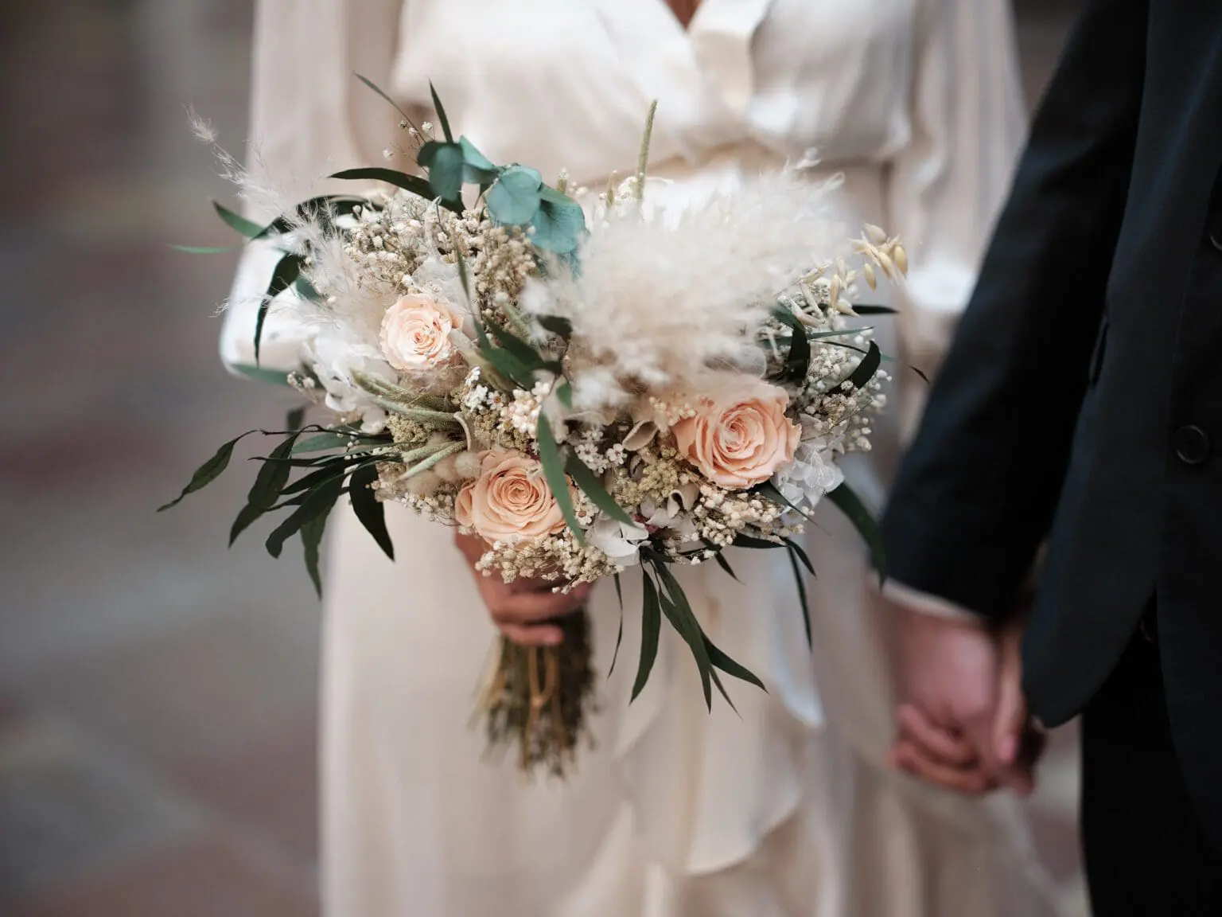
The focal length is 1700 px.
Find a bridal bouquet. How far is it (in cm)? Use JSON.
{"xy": [572, 390], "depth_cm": 72.4}
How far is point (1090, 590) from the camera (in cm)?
86.5
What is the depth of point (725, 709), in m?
0.94
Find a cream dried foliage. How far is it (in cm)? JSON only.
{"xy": [686, 287], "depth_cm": 70.6}
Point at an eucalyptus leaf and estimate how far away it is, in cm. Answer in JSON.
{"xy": [684, 625], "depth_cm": 76.3}
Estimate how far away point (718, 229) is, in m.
0.73
